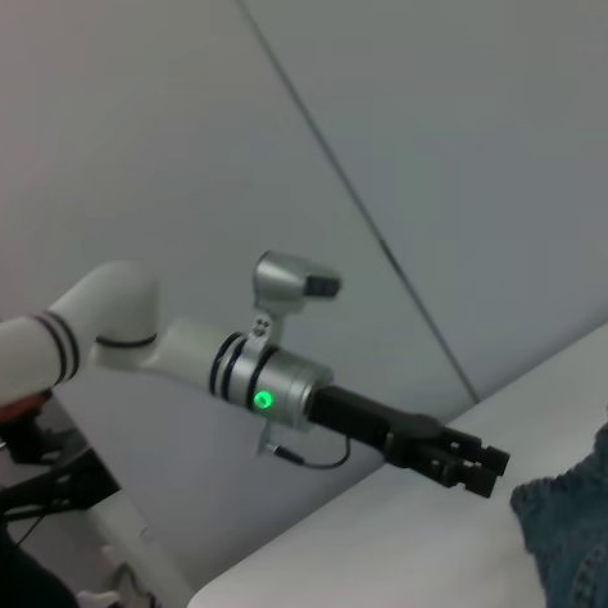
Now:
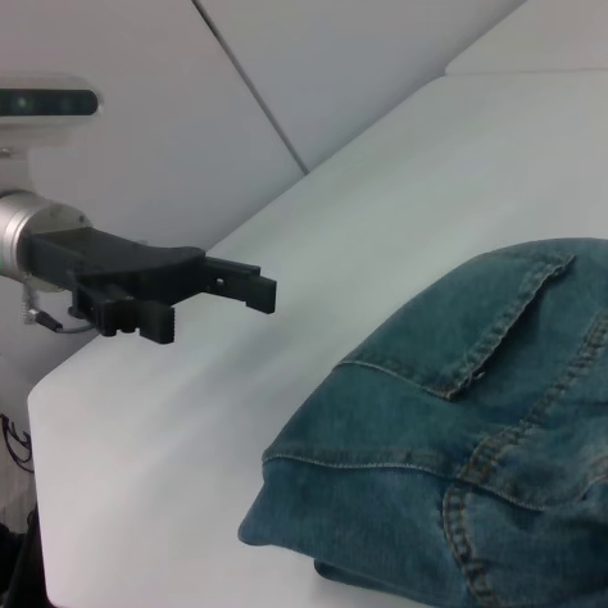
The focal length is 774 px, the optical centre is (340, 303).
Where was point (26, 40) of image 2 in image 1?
[233, 272]
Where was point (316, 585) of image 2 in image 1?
out of view
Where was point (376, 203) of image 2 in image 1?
[554, 452]
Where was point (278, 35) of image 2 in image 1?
[460, 272]
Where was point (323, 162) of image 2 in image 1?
[496, 392]
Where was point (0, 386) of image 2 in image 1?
[153, 570]
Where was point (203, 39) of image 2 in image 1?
[389, 274]
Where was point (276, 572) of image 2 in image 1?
out of view
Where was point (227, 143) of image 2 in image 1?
[402, 369]
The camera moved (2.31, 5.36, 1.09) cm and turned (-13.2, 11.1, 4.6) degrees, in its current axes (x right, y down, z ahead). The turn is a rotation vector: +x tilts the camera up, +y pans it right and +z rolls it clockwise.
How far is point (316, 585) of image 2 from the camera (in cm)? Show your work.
Same point in image 1: out of view, so can't triangulate
Depth: about 39.3 cm
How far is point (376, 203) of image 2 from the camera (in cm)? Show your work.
Same point in image 1: (554, 452)
Lens distortion: small
Without the rotation = (554, 452) rotated by (13.2, -11.1, -4.6) degrees = (400, 259)
Parallax in y = 259 - 203 = 56 px
Pixels from centre = 259 - 303 = -44 px
Depth = (focal length * move down - pixels from centre * move ahead) / parallax = (774 * 5.36 - (-44) * 1.09) / 56 = (4148.64 - (-47.96)) / 56 = 4196.6 / 56 = 74.9 cm
